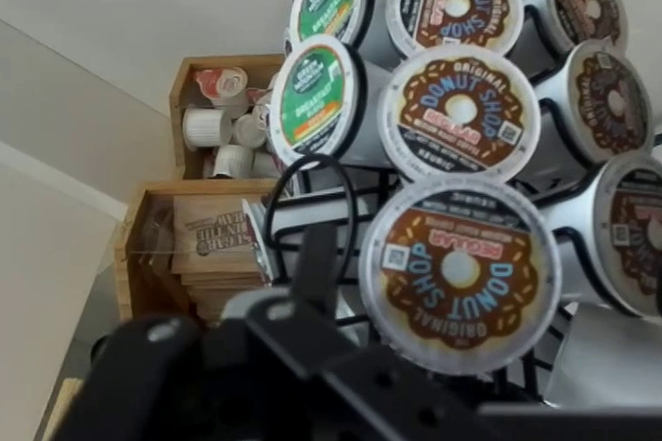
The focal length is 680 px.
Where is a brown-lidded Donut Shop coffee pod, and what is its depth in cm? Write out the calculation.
Location: (612, 214)
Edges: (600, 167), (644, 316)
Size in pixels = sqrt((644 - 600)^2 + (316 - 167)^2) = 155 px
Physical size ≈ 4.7 cm
Depth = focal length * physical size / size in pixels = 680 * 4.7 / 155 = 20.6 cm
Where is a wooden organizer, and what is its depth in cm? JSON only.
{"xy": [261, 66], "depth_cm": 53.7}
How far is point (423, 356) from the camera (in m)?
0.167
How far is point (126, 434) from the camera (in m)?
0.087
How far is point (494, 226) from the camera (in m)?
0.175
